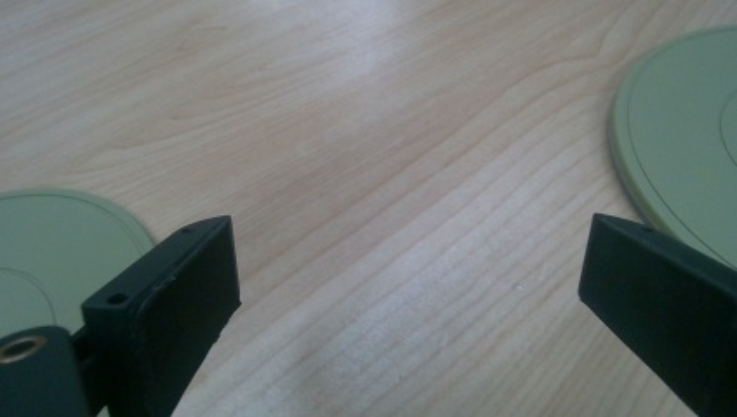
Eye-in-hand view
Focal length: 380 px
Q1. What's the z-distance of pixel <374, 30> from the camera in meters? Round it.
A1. 0.22 meters

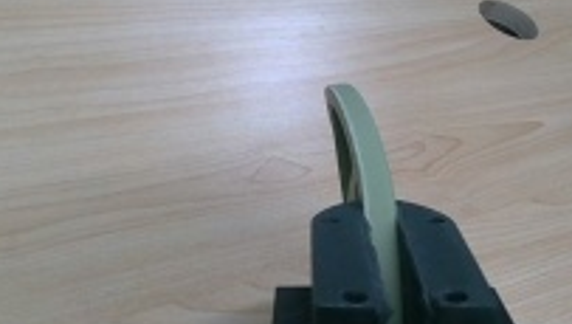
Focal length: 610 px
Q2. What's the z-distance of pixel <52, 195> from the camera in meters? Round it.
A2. 0.25 meters

